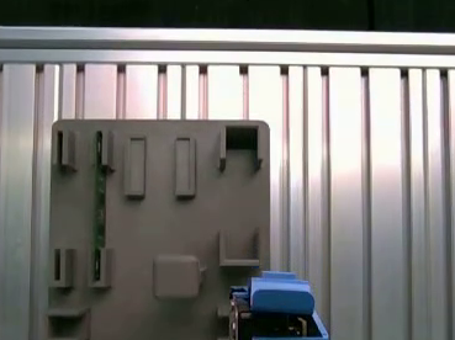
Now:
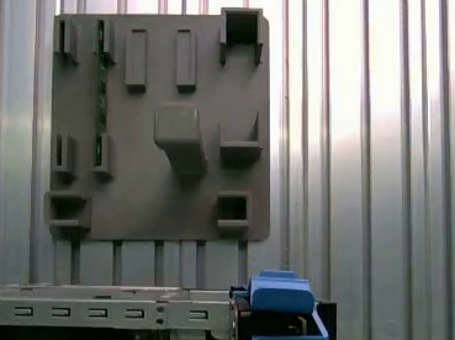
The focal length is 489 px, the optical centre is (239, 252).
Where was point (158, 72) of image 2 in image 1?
[157, 180]
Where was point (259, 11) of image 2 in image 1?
[259, 124]
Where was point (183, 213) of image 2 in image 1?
[182, 323]
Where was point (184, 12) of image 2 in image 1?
[183, 117]
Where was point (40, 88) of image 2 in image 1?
[37, 194]
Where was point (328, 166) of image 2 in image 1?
[329, 272]
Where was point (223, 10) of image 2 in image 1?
[223, 124]
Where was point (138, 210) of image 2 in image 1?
[137, 320]
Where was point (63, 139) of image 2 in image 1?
[61, 253]
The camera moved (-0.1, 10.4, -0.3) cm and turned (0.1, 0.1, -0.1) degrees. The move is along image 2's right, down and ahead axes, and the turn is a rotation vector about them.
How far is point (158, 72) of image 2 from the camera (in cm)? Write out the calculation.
In image 1: (157, 180)
Lens distortion: small
With the camera's turn undone = (157, 180) rotated by (-0.1, -0.1, 0.1) degrees = (156, 181)
Shift in y = 181 − 72 = 109 px
Pixels from centre = 181 − 252 = -71 px
Depth = (focal length × move down − pixels from centre × move ahead) / shift = (489 × 10.4 − (-71) × (-0.3)) / 109 = (5085.6 − 21.3) / 109 = 5064.3 / 109 = 46.5 cm
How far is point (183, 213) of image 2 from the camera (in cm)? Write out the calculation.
In image 1: (182, 323)
Lens distortion: small
With the camera's turn undone = (182, 323) rotated by (-0.1, -0.1, 0.1) degrees = (181, 324)
Shift in y = 324 − 213 = 111 px
Pixels from centre = 324 − 252 = 72 px
Depth = (focal length × move down − pixels from centre × move ahead) / shift = (489 × 10.4 − 72 × (-0.3)) / 111 = (5085.6 − (-21.6)) / 111 = 5107.2 / 111 = 46.0 cm
